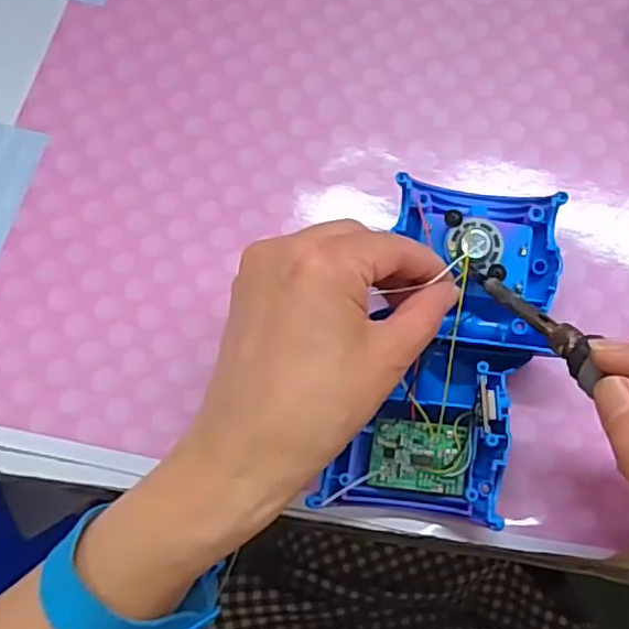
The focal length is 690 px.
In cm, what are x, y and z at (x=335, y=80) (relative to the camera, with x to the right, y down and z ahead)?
(1.5, -13.0, 38.2)

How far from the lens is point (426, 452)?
30.8cm

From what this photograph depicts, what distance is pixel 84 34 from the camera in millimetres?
414

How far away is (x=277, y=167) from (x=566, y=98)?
0.163m

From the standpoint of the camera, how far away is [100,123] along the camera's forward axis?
0.397 m

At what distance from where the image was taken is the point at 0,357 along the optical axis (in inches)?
14.60

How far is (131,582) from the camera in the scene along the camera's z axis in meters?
0.244

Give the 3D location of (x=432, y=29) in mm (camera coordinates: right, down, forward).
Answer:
(70, -164, 381)

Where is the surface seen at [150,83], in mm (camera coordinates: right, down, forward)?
(-85, -129, 402)

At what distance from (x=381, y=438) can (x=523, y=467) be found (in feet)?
0.235

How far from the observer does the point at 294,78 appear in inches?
15.20

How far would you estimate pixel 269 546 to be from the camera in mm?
506

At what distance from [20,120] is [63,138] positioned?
0.028 meters

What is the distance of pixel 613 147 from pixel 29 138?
31.3 centimetres

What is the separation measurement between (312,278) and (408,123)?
167mm

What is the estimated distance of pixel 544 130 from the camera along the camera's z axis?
35.4cm

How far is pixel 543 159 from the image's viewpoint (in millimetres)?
351
